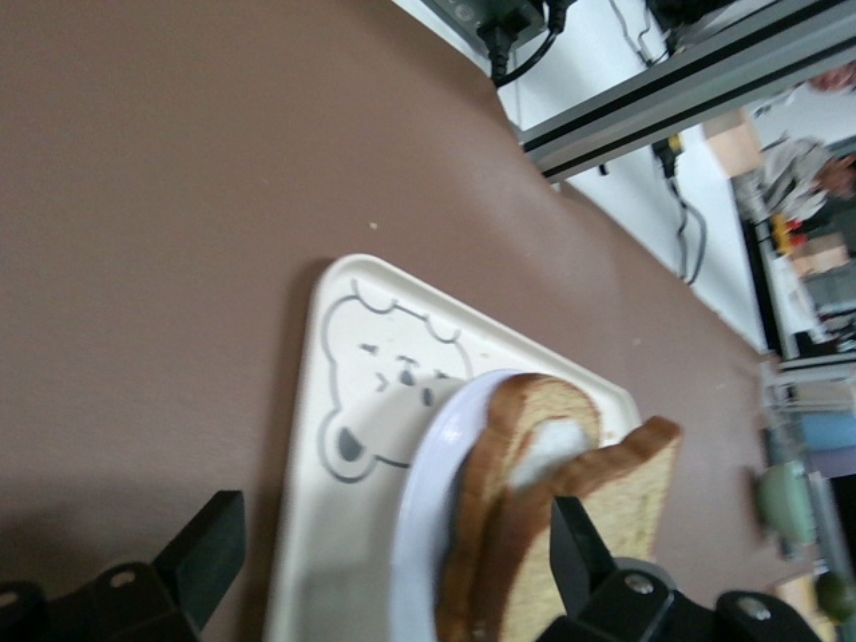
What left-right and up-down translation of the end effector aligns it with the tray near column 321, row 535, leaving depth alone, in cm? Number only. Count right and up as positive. -3.8, -3.3
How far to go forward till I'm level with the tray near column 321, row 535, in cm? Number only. 5.6
